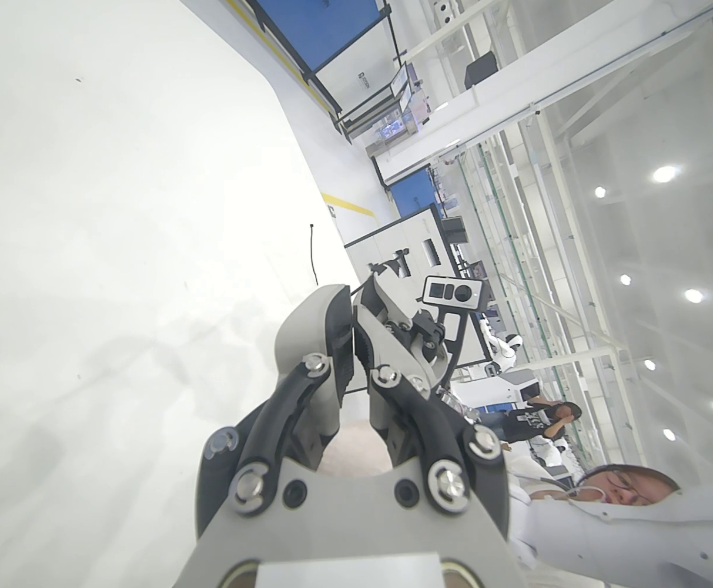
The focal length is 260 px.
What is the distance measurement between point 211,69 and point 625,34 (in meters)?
3.307

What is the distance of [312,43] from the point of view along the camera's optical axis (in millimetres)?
1901

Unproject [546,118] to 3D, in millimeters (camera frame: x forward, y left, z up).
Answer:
(3263, -2295, 2132)

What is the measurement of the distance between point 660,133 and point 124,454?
408.7cm

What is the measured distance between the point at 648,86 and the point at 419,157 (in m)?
2.045

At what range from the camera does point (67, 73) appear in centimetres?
19.1

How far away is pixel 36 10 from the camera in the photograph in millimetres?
185

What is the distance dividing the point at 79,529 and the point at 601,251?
4.725 m

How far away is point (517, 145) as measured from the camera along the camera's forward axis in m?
3.639

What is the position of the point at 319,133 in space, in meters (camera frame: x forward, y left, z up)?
(2.108, 0.303, 1.292)

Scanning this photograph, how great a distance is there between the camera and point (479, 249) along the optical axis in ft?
13.649

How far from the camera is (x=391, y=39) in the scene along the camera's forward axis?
2.049 metres

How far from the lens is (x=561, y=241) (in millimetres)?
3628

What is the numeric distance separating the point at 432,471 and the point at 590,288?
467.4 cm

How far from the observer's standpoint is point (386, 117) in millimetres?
2761

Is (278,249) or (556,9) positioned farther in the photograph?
(556,9)

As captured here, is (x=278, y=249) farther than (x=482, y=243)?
No

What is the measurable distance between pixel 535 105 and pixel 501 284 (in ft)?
7.988

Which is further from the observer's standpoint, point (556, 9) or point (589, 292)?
point (589, 292)

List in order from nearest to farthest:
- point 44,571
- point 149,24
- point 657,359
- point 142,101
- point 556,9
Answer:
point 44,571
point 142,101
point 149,24
point 556,9
point 657,359

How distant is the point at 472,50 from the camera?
11.105 feet

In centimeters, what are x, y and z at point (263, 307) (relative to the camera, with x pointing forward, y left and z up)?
(30.4, 11.0, -1.7)

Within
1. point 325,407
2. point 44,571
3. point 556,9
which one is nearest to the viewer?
point 325,407
